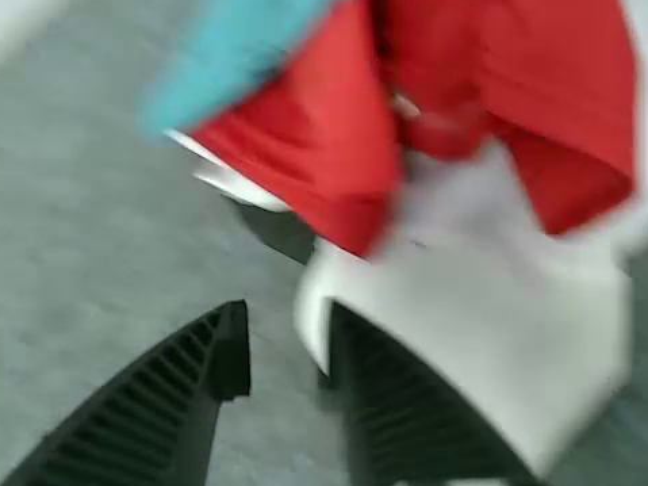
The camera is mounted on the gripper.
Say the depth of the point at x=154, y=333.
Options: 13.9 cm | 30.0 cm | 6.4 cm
30.0 cm
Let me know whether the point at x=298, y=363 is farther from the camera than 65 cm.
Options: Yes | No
No
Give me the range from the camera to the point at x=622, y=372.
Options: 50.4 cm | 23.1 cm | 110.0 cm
23.1 cm
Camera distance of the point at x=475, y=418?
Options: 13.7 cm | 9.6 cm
9.6 cm
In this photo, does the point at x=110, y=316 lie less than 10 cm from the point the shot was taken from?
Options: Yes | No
No
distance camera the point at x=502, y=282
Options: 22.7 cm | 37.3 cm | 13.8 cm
22.7 cm
